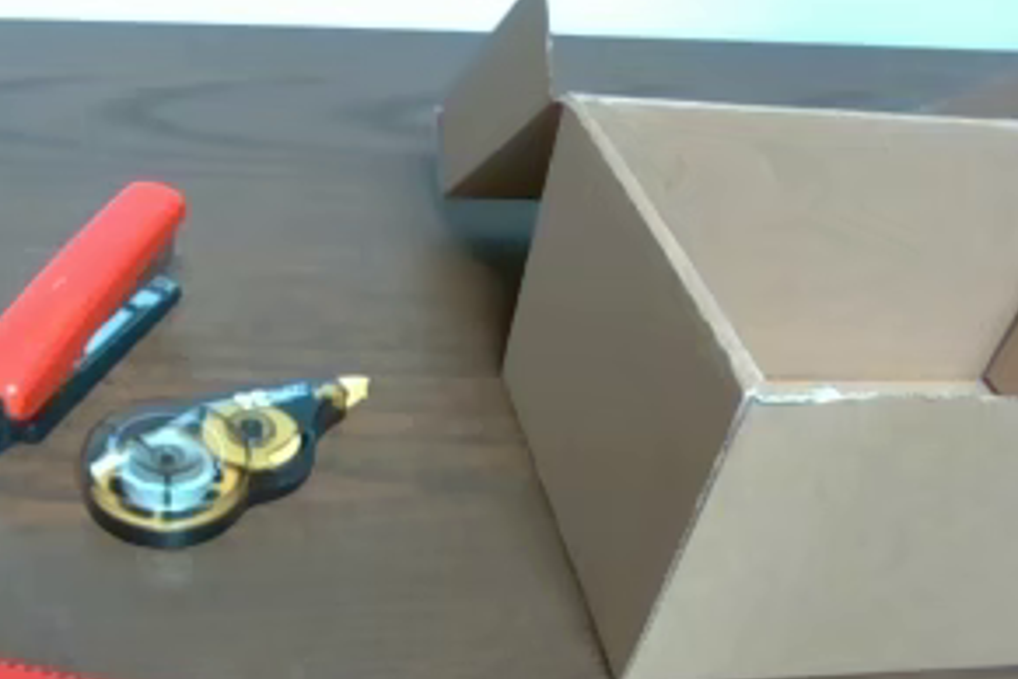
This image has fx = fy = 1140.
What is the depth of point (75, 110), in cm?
49.1
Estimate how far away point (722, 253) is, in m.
0.364
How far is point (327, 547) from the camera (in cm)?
31.8
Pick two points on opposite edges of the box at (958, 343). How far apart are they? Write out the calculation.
Actual size ≈ 16.9 cm
Edges: (945, 104), (977, 667)
Apparent size = √((977 − 945)² + (667 − 104)²) = 564 px
